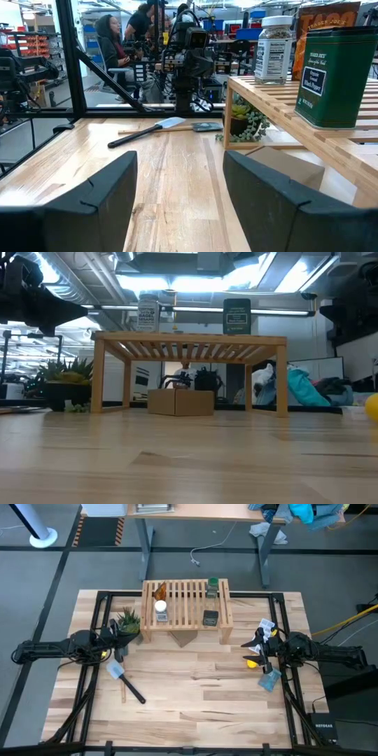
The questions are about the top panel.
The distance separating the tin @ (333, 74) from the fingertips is 0.157 m.
